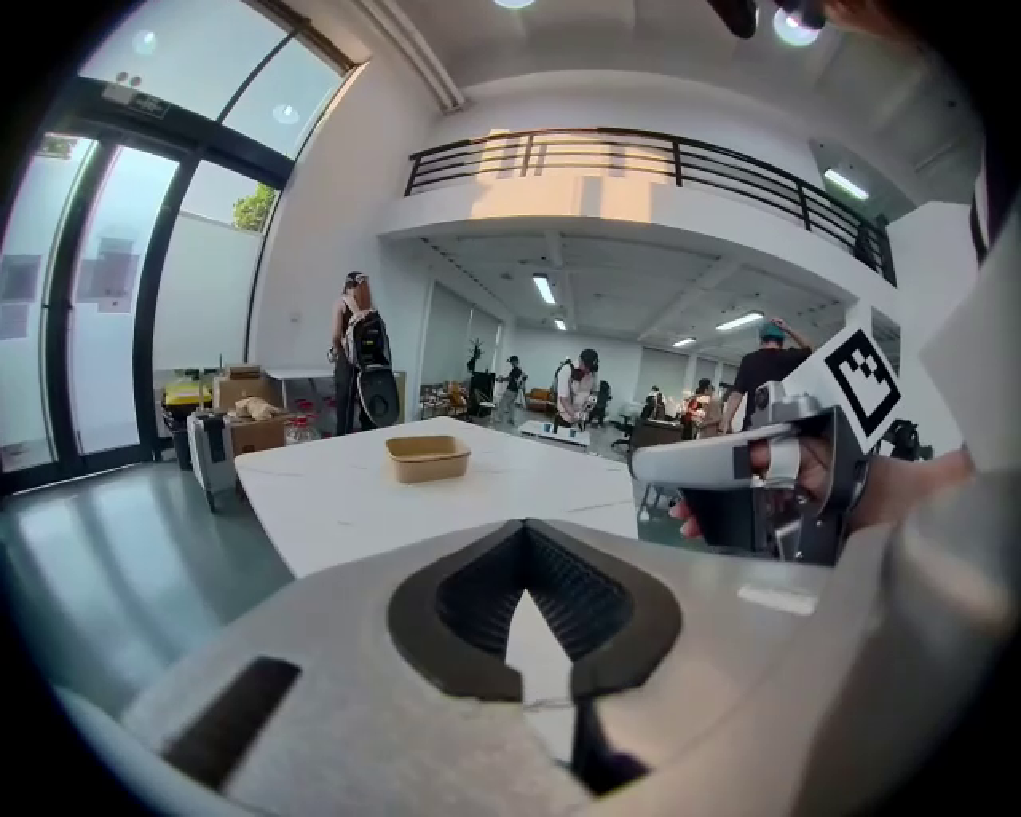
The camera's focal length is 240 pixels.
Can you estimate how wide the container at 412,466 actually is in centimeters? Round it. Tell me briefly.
The container at 412,466: about 14 cm.
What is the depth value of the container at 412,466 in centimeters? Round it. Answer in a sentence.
It's about 40 cm away.
